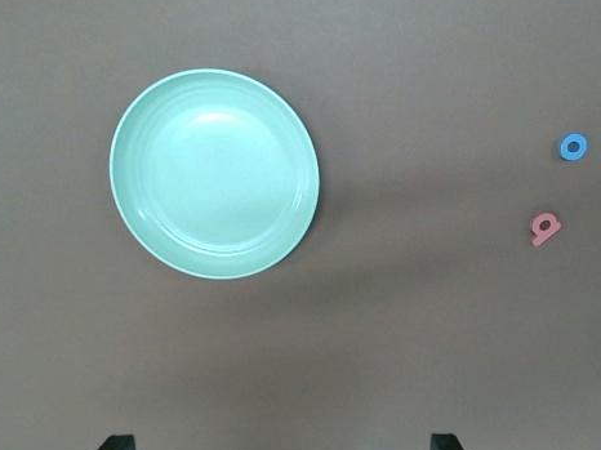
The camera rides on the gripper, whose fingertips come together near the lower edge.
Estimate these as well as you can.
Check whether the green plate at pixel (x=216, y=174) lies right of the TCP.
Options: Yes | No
No
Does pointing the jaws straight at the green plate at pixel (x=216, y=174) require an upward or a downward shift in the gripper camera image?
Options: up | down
up
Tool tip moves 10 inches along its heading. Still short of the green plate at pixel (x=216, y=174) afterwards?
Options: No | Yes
Yes
